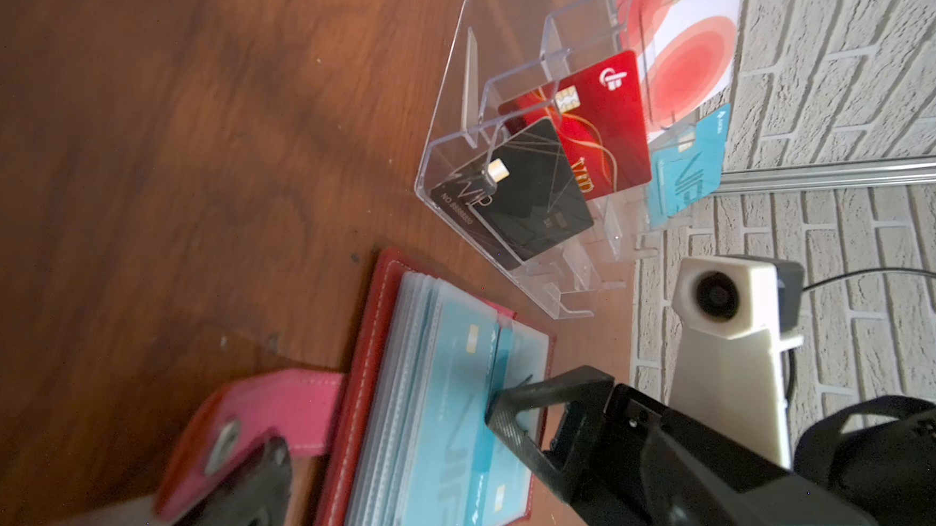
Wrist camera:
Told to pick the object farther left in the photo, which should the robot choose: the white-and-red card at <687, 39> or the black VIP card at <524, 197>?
The black VIP card.
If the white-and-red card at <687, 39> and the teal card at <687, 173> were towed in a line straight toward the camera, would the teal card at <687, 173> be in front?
No.
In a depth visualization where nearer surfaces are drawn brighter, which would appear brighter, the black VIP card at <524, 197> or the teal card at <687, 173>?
The black VIP card.
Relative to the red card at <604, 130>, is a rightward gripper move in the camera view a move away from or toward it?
Toward.
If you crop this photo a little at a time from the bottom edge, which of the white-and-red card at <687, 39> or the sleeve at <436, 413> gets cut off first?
The sleeve.
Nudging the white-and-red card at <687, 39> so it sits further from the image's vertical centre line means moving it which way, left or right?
Right.
